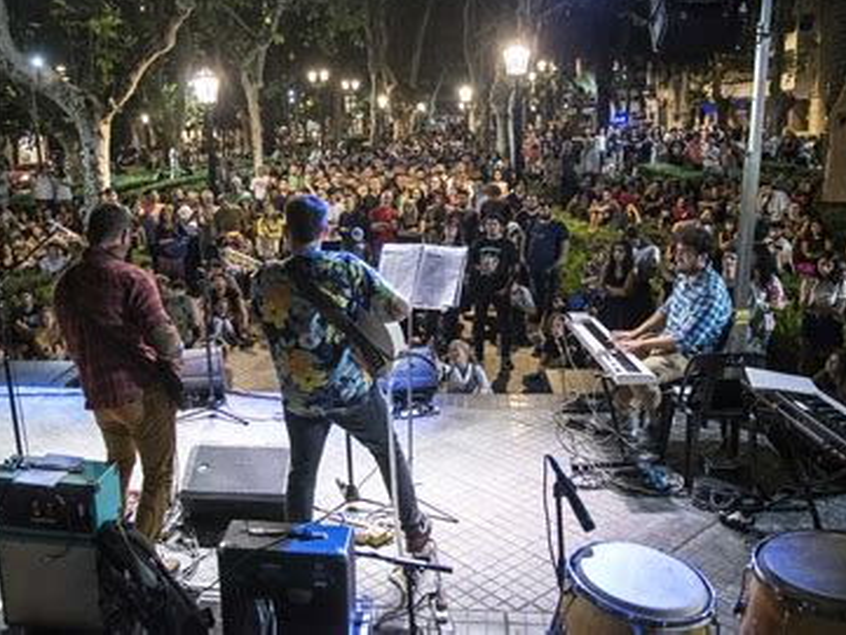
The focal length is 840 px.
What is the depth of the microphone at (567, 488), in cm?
313.0
